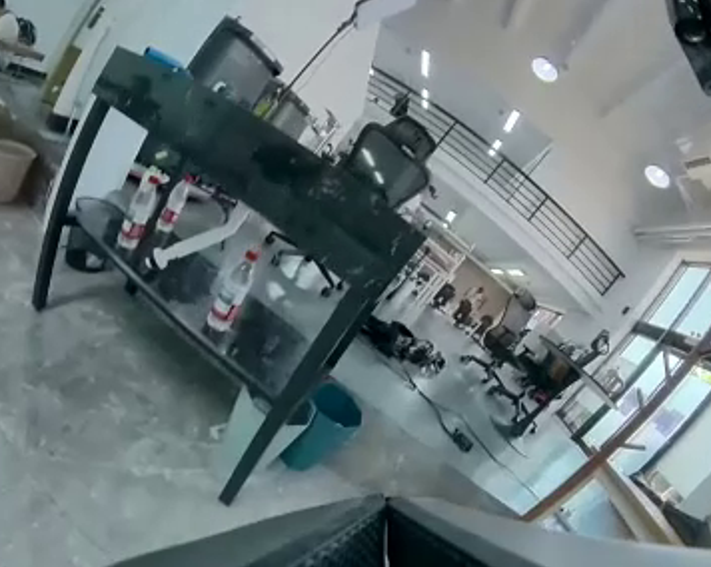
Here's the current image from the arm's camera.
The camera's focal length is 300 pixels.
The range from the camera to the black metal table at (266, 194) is 56.0cm.
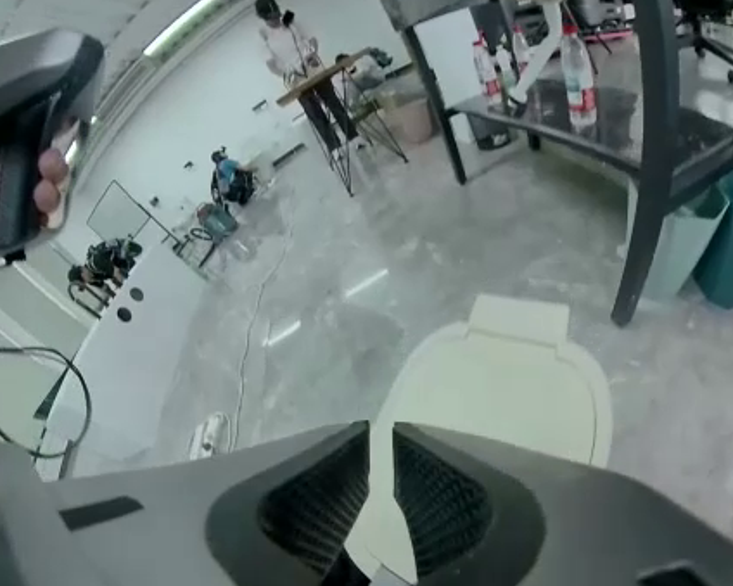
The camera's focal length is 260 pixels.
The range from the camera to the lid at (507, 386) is 21.8cm.
